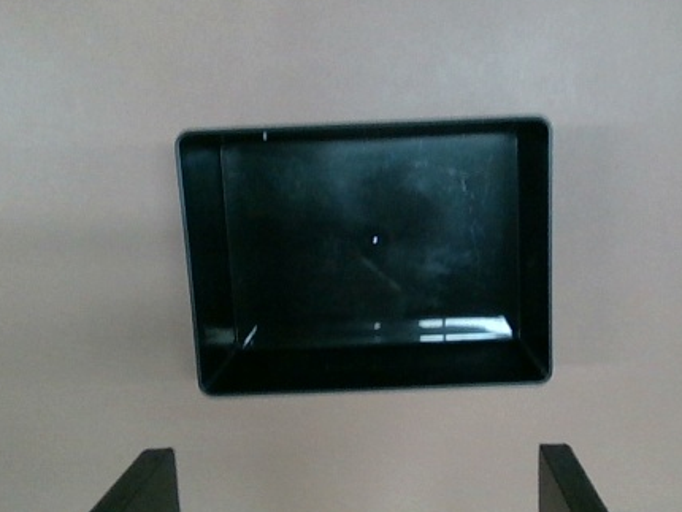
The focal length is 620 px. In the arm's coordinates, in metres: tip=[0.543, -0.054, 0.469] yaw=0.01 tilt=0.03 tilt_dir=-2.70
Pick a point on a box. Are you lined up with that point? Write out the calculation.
Box: at (206, 262)
Going straight down, the gripper lands at: (397, 231)
Error right in the image ≈ -0.176 m
Error up in the image ≈ -0.018 m
Image right, in the arm's axes = (cos(yaw), sin(yaw)) = (cos(0.01), sin(0.01)) = (1.000, 0.010)
Image up, in the arm's axes = (-sin(yaw), cos(yaw)) = (-0.010, 1.000)
Move = error right * image right + error up * image up = -0.176 * (1.000, 0.010) + (-0.018) * (-0.010, 1.000) = (-0.176, -0.020) m
Target = tip + move = (0.543, -0.054) + (-0.176, -0.020) = (0.367, -0.074) m
Length of the move = sqrt((-0.176)^2 + (-0.020)^2) = 0.177 m
Lined up (within 0.02 m)? 0.177 >= 0.02, so no
